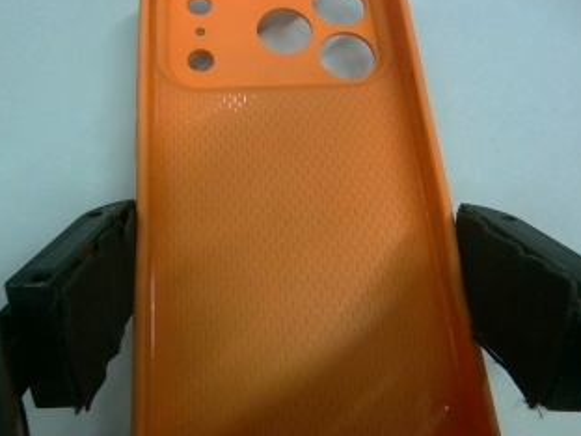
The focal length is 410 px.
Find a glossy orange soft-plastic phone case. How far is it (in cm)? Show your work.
Position in the image: (302, 338)
Endpoints: (138, 212), (451, 212)
Size in the image = 451 - 138 = 313 px
Real size ≈ 6.9 cm
Distance = focal length × real size / size in the image = 410 × 6.9 / 313 = 9.0 cm
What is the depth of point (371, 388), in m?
0.084
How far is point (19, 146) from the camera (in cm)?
12.1
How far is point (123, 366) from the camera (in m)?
0.093
